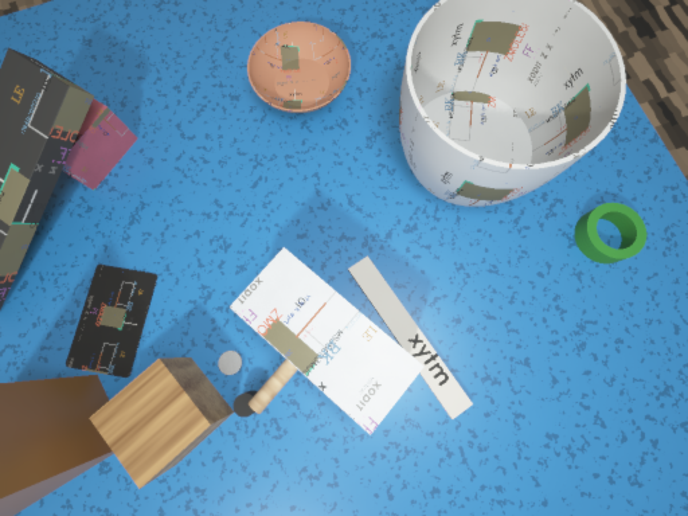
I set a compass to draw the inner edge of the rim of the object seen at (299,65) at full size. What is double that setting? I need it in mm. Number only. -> 89
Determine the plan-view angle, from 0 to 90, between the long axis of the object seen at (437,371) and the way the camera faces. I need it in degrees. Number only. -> 32
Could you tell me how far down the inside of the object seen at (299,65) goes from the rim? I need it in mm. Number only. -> 23
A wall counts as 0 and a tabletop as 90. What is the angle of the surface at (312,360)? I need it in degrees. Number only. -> 90
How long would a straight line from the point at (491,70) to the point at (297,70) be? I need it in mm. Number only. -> 176
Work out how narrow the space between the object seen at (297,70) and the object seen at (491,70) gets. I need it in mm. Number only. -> 55
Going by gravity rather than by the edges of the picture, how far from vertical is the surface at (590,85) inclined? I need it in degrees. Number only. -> 2
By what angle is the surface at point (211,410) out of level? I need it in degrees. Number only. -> 90
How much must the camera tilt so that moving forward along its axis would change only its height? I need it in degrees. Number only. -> 13
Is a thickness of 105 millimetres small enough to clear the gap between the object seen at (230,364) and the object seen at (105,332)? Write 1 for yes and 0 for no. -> 0
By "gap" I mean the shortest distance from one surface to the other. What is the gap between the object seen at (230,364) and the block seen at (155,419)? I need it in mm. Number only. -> 12
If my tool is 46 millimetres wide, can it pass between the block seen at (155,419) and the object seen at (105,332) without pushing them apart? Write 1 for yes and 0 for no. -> 0
